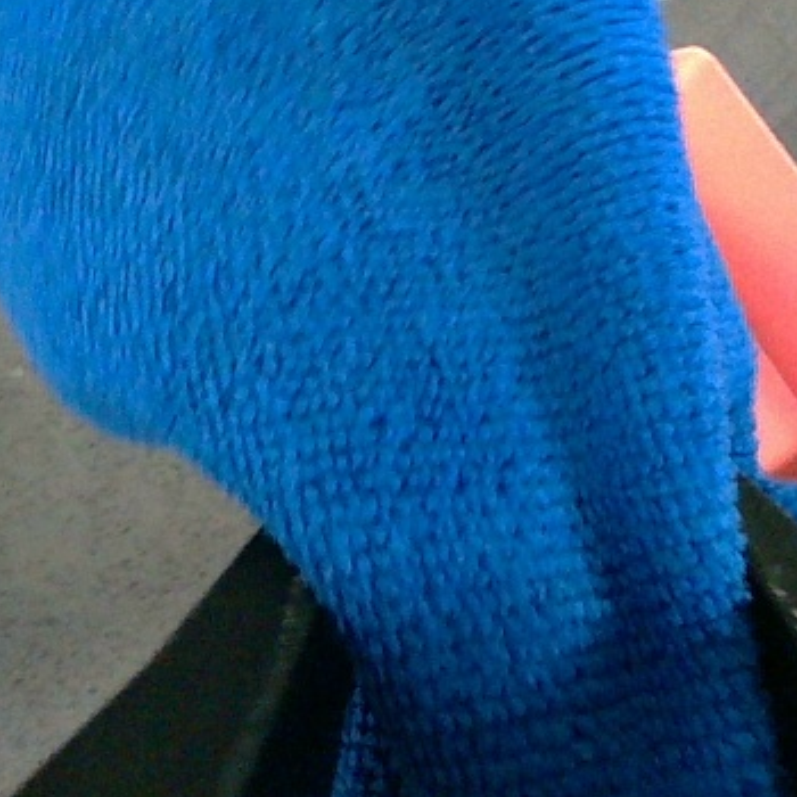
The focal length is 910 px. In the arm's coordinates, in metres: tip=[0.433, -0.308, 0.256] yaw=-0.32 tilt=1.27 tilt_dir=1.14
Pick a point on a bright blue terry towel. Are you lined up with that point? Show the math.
Bright blue terry towel: pixel (335, 222)
Spot straight below the gripper: (497, 466)
Offset right in the picture: about -0.026 m
Offset up in the picture: about 0.011 m
Picture right, in the arm's axes = (cos(yaw), sin(yaw)) = (cos(-0.32), sin(-0.32)) = (0.949, -0.315)
Picture up, in the arm's axes = (-sin(yaw), cos(yaw)) = (0.315, 0.949)
Move = offset right * picture right + offset up * picture up = -0.026 * (0.949, -0.315) + 0.011 * (0.315, 0.949) = (-0.021, 0.019) m
New position = tip + move = (0.433, -0.308) + (-0.021, 0.019) = (0.412, -0.289) m
Length of the move = sqrt((-0.021)^2 + 0.019^2) = 0.028 m
Lined up (within 0.02 m)? 0.028 >= 0.02, so no
